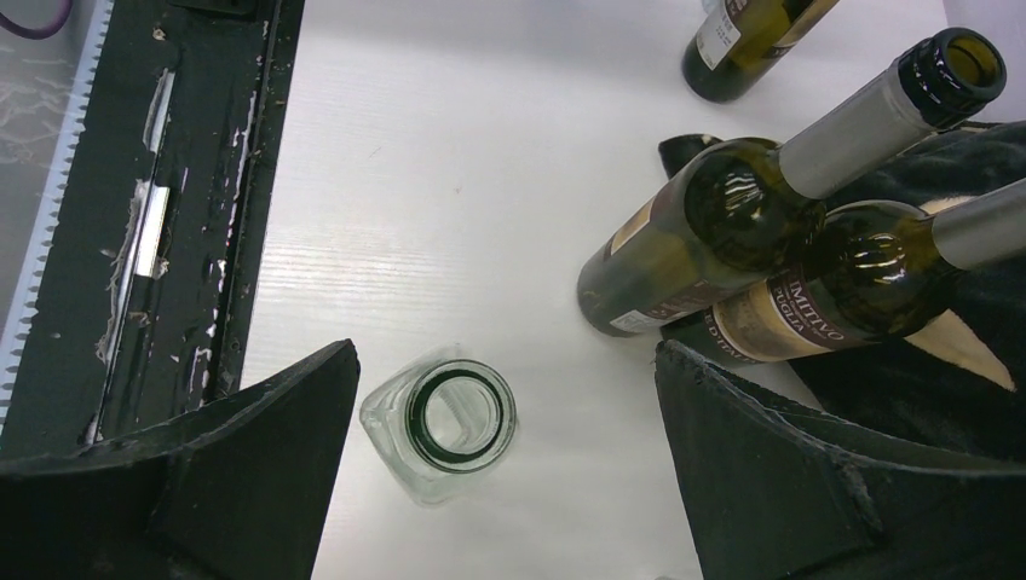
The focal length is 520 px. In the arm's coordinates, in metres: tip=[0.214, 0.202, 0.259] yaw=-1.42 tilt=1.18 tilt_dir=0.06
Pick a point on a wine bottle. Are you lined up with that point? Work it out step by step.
Wine bottle: at (866, 289)
Going straight down, the gripper lands at: (435, 407)
Offset right in the image ~ 0.193 m
Offset up in the image ~ 0.047 m
Image right, in the arm's axes = (cos(yaw), sin(yaw)) = (cos(-1.42), sin(-1.42)) = (0.150, -0.989)
Image up, in the arm's axes = (-sin(yaw), cos(yaw)) = (0.989, 0.150)
Move = offset right * image right + offset up * image up = 0.193 * (0.150, -0.989) + 0.047 * (0.989, 0.150) = (0.075, -0.184) m
New position = tip + move = (0.214, 0.202) + (0.075, -0.184) = (0.289, 0.018) m
Length of the move = sqrt(0.075**2 + (-0.184)**2) = 0.199 m
Lined up (within 0.02 m)? 0.199 >= 0.02, so no
